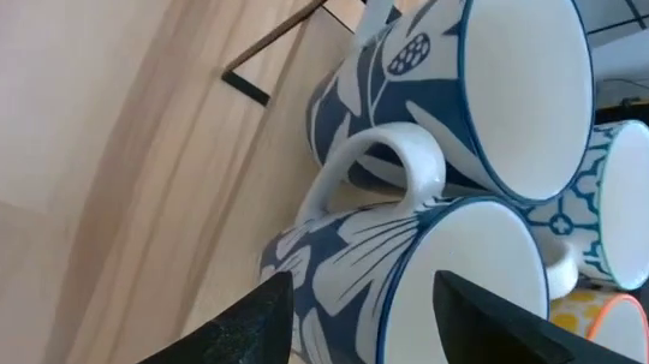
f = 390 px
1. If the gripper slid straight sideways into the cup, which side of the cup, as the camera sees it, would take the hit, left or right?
Left.
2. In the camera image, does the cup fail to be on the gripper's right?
No.
